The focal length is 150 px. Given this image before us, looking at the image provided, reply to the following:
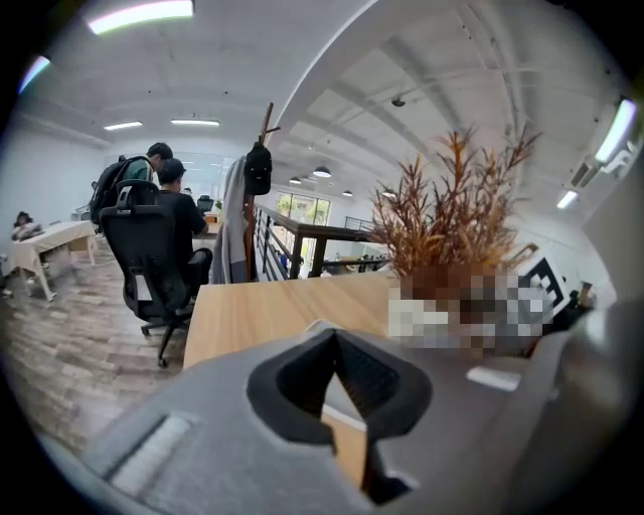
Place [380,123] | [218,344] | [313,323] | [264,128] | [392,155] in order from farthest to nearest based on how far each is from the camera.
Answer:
[392,155] > [380,123] > [264,128] > [313,323] > [218,344]

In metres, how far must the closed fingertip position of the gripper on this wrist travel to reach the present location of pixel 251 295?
0.533

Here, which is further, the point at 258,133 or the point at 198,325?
the point at 258,133

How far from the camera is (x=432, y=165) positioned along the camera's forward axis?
410.5 centimetres

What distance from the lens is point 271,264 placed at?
63.81 inches

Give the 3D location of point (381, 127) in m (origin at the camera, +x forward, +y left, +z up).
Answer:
(3.031, -1.392, 3.247)

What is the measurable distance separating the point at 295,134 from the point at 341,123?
1541mm

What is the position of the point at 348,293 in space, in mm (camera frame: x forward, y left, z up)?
(702, -104, -179)

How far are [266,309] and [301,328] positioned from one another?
14.4 centimetres

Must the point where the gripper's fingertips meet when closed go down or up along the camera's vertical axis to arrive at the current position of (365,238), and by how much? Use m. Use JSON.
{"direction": "up", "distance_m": 0.174}

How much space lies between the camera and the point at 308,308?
54.1cm

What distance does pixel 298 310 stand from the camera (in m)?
0.518

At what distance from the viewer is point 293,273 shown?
88.1 cm

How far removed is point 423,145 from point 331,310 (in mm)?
4923

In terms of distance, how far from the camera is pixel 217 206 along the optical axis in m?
2.466

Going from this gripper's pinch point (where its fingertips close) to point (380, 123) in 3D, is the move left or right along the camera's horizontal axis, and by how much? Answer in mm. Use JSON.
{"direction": "right", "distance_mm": 1305}

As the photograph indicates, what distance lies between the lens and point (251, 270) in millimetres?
945

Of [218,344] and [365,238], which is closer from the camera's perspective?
[218,344]

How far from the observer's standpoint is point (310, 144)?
4.409m

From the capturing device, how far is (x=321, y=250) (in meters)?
0.927

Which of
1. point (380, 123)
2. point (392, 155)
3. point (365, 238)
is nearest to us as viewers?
point (365, 238)

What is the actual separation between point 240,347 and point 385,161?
6.293 metres

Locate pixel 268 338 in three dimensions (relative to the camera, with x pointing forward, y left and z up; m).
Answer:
(0.368, 0.159, -0.226)

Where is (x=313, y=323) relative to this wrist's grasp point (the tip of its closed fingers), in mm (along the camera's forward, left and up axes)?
(318, 47, -149)

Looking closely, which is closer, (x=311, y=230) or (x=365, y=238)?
(x=311, y=230)

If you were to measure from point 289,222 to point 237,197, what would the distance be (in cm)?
35.5

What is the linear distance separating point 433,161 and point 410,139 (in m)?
1.430
